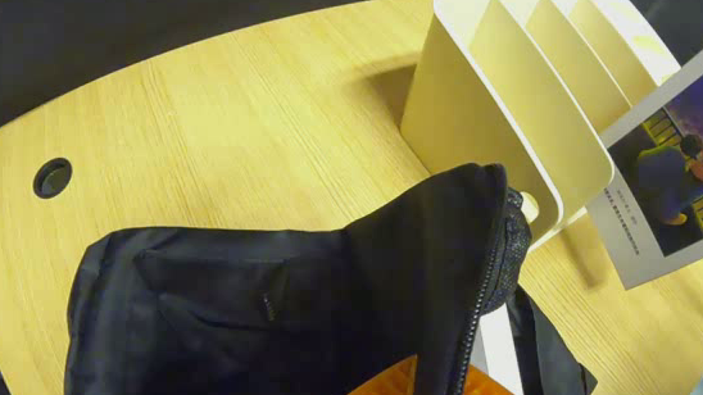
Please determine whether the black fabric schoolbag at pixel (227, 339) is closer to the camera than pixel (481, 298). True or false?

false

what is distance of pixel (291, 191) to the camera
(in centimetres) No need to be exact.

43 cm

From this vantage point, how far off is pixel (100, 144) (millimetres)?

446 mm

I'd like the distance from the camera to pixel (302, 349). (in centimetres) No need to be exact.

32 cm

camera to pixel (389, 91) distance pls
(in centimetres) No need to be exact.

52 cm

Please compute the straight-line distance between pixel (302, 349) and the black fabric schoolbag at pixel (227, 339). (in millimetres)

64 mm

